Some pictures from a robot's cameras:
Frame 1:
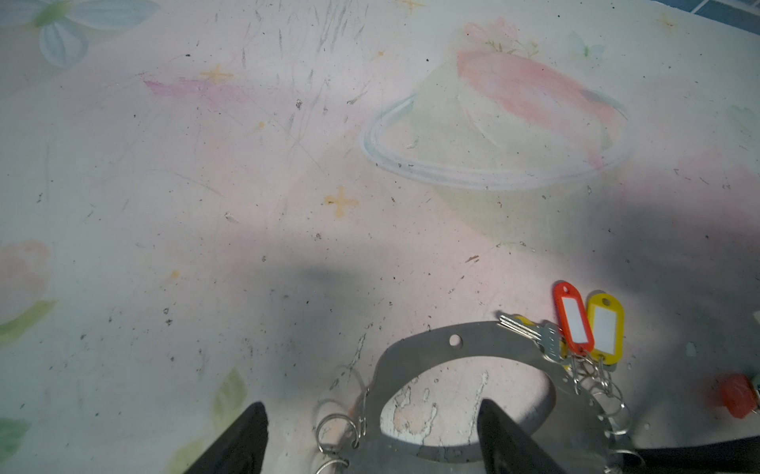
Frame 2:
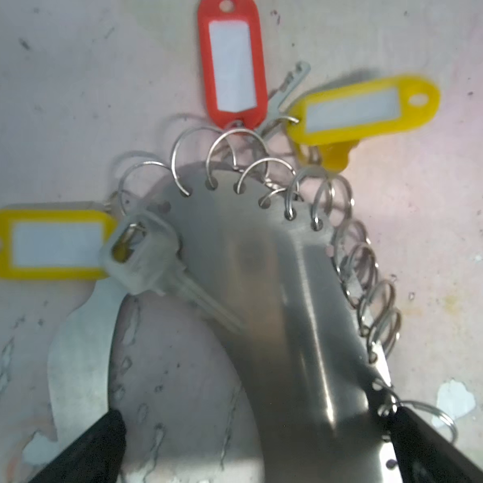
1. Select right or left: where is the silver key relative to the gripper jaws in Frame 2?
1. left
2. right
1. left
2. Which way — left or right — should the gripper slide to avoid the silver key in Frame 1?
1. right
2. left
2. left
